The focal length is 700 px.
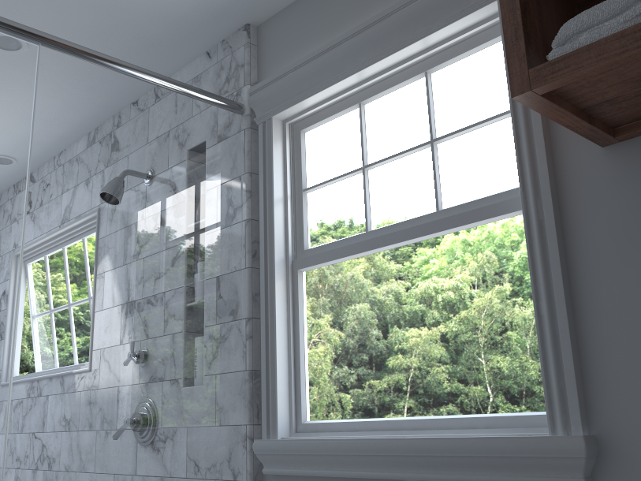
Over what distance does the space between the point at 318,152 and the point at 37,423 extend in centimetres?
293

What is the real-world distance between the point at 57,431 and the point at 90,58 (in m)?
3.73

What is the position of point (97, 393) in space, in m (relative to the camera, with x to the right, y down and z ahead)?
(-1.63, 1.12, 5.06)

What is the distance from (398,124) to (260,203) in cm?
181

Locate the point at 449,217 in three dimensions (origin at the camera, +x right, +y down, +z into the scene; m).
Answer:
(0.33, -0.06, 1.79)

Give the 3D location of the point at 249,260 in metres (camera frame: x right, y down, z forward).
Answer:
(-0.23, 0.06, 2.24)

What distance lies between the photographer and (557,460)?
55.6 inches

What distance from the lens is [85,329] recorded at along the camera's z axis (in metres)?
5.67

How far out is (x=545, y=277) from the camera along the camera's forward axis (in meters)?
1.51

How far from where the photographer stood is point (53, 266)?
602cm

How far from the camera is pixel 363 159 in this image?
2.09m

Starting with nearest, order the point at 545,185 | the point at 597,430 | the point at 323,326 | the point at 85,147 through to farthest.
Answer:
1. the point at 597,430
2. the point at 545,185
3. the point at 85,147
4. the point at 323,326

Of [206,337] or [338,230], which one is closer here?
[206,337]

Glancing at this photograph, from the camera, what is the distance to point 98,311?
216 inches

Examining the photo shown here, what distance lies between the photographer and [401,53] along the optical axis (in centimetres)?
193

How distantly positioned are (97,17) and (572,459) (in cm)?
201

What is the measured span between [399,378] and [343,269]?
8.56 ft

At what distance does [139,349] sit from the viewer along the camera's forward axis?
5.23 meters

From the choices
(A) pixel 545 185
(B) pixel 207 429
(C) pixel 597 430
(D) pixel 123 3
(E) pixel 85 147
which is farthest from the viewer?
(E) pixel 85 147

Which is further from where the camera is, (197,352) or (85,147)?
(85,147)

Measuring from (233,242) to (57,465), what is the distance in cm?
220

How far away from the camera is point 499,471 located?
4.96 feet

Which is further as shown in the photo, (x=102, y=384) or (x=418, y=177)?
(x=418, y=177)
